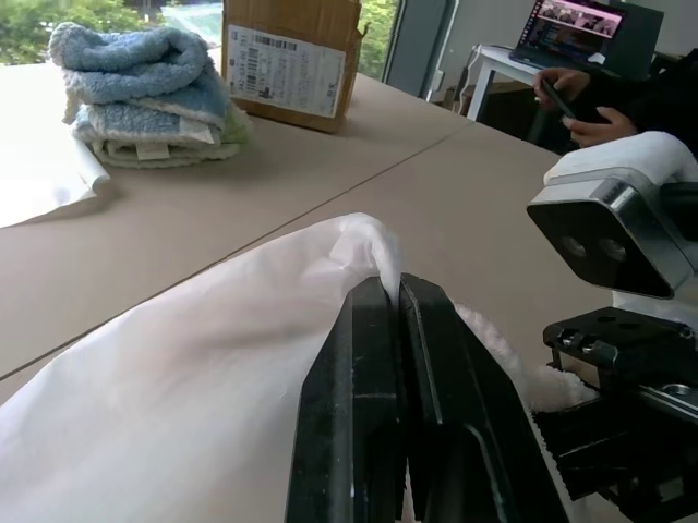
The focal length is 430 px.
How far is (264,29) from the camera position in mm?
426

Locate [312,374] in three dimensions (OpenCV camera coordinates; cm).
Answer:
(-0.6, 1.7, 6.7)

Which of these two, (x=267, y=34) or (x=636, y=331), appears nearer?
(x=636, y=331)

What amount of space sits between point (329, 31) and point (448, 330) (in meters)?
0.428

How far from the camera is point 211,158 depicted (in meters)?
0.388

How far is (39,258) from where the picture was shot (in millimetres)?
255

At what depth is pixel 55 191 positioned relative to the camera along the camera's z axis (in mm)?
299

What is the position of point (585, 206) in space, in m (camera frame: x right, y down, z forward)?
(0.062, -0.016, 0.112)

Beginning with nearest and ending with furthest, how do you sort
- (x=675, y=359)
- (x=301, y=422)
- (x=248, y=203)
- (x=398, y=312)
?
(x=301, y=422), (x=398, y=312), (x=675, y=359), (x=248, y=203)

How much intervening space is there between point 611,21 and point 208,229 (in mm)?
1718

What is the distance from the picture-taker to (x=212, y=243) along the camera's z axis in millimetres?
297

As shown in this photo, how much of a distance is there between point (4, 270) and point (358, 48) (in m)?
0.374

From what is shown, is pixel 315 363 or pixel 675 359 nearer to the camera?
pixel 315 363

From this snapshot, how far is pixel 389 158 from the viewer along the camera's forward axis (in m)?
0.468

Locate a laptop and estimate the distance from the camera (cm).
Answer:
(584,27), 148.2 cm

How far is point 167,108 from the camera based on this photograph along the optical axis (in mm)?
337

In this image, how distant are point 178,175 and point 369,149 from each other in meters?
0.210

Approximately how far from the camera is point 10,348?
20.4 centimetres

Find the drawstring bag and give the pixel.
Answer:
(208,382)
